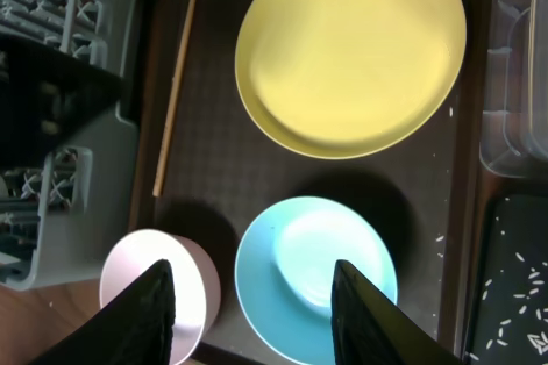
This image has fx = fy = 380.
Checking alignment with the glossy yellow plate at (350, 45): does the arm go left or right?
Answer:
It's right for the glossy yellow plate.
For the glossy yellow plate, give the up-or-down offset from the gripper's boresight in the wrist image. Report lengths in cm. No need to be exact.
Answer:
Nudge it 2 cm up.
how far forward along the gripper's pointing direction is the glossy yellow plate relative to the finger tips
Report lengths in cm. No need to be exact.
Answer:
That'd be 26 cm.
